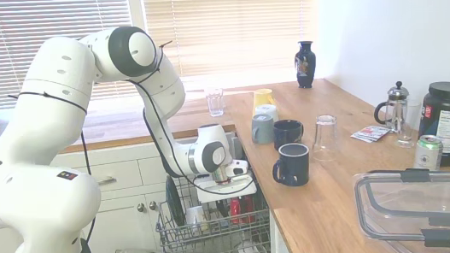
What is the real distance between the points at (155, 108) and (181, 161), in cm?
18.9
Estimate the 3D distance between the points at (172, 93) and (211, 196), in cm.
43.3
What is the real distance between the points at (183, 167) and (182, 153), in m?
0.040
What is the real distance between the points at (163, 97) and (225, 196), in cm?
43.4
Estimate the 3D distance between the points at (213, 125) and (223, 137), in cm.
5.1
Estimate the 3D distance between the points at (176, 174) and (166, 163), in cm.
4.5
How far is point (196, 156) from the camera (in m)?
0.951
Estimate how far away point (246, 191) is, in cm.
109.7
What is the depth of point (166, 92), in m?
0.803
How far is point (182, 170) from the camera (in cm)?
96.9
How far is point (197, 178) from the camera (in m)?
1.111
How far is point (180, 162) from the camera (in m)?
0.962
